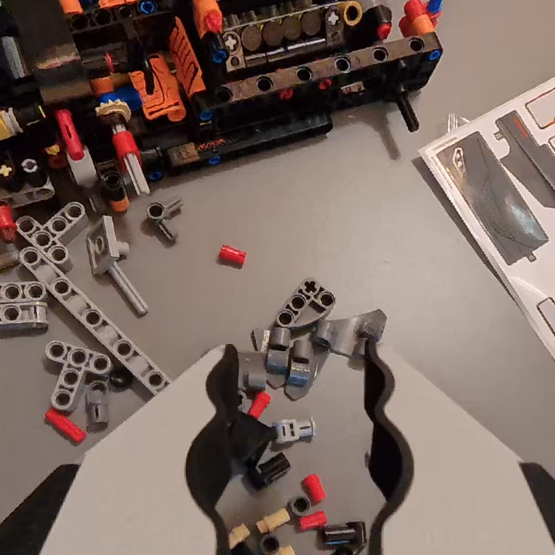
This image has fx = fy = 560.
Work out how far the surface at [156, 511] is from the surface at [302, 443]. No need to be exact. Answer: approximately 13 cm
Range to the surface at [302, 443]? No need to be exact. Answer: approximately 20 cm
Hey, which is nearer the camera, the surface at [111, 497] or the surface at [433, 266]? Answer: the surface at [111, 497]
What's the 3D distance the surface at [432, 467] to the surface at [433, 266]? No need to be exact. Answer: approximately 16 cm
